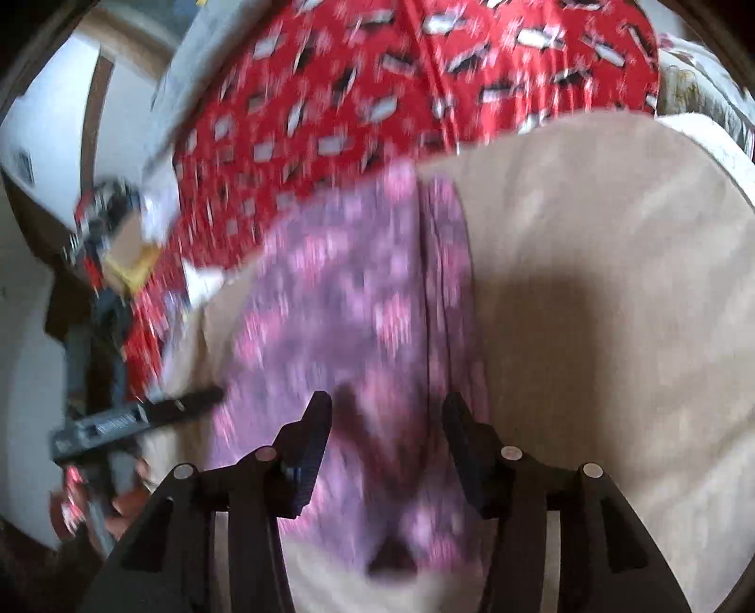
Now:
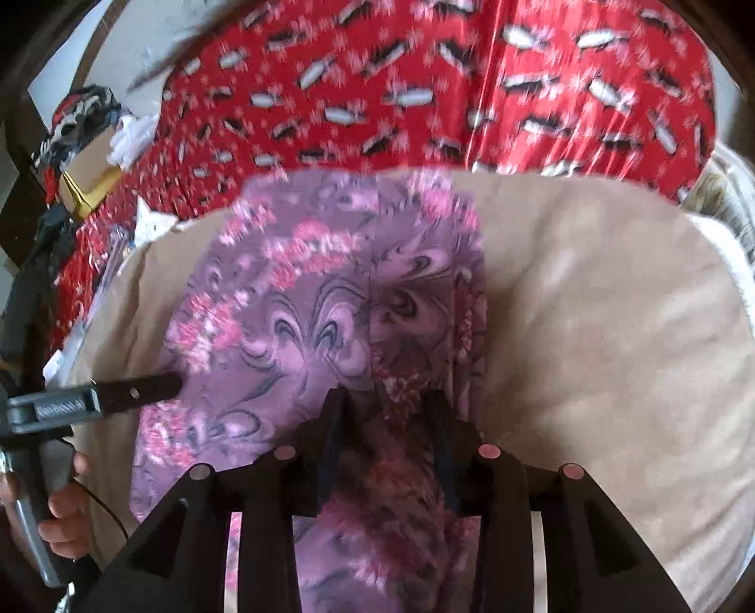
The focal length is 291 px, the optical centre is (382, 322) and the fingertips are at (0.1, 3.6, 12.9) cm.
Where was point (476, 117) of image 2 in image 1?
[439, 108]
